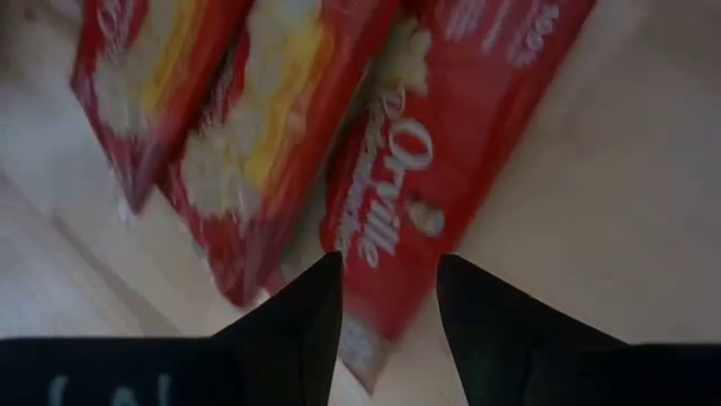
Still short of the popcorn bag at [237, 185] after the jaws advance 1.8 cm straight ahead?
yes
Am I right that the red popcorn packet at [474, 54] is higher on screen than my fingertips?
Yes.
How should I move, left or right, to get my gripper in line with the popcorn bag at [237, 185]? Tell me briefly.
Left!
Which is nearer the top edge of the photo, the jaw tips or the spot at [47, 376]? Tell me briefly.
The jaw tips are nearer the top of the photo than the spot at [47, 376].
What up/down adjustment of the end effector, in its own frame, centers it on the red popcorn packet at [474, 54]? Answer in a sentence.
Shift 6 cm up to line up.
